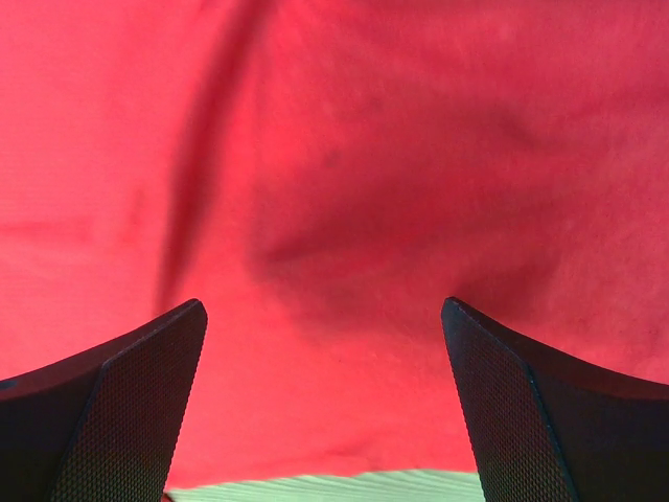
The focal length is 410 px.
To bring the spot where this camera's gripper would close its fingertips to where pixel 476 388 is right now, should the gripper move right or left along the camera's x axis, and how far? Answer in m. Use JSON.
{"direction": "right", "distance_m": 0.045}

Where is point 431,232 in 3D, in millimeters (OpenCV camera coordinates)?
(33, -7, 146)

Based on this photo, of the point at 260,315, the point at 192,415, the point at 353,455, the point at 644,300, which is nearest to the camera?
the point at 644,300

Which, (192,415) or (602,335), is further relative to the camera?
(192,415)

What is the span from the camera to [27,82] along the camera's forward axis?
6.49 inches

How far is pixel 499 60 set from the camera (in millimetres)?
117

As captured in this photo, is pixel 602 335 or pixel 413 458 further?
pixel 413 458

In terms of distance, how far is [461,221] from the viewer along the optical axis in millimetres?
141

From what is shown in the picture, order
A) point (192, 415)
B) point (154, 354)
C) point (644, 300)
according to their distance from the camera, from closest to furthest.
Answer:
point (154, 354) < point (644, 300) < point (192, 415)

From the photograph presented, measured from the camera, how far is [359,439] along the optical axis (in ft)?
0.68

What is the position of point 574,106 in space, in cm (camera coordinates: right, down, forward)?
(6.8, -4.2, 11.6)

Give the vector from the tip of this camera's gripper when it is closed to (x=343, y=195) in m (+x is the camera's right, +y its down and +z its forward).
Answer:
(0.008, -0.041, 0.000)

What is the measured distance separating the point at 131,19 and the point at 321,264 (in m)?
0.11

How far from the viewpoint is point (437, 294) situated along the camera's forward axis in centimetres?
15.7

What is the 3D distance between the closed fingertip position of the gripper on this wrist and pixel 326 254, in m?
0.02

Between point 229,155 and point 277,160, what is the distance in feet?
0.06

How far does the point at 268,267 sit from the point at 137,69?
3.50 inches

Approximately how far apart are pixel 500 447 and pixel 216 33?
14.8 centimetres

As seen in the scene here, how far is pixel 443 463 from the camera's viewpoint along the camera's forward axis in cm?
19.9

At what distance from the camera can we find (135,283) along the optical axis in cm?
20.0

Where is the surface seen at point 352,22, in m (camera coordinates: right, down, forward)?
(0.005, -0.069, 0.123)

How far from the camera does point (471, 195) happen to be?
136mm

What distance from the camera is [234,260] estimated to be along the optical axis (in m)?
0.18

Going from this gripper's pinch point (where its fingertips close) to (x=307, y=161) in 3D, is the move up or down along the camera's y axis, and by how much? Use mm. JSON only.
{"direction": "up", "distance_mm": 52}

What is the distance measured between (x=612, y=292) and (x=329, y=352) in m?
0.11

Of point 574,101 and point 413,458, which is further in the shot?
point 413,458
